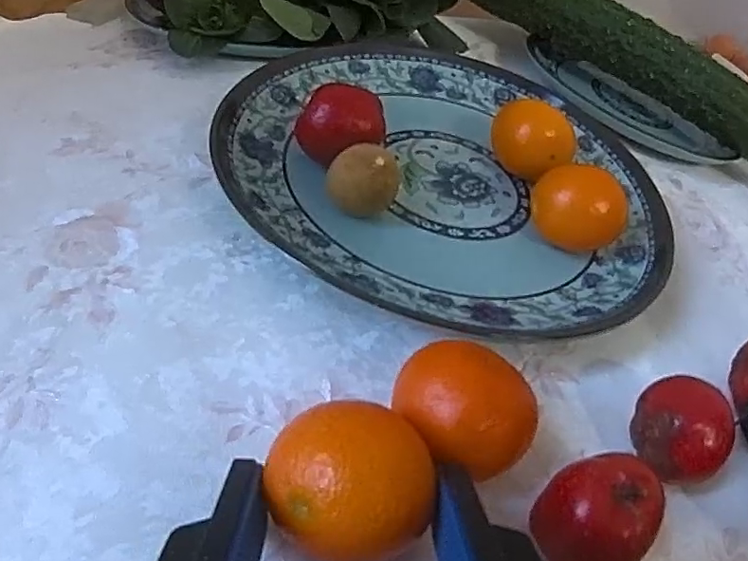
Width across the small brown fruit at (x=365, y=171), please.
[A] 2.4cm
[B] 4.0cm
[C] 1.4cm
A

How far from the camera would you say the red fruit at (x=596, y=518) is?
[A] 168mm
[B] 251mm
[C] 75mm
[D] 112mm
D

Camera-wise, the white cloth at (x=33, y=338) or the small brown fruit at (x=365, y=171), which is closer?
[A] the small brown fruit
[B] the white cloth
B

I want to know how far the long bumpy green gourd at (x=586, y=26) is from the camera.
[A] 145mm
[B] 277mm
B

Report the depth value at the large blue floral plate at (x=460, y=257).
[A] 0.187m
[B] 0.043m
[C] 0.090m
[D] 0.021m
A

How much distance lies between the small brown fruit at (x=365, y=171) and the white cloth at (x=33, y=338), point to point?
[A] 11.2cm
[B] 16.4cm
A

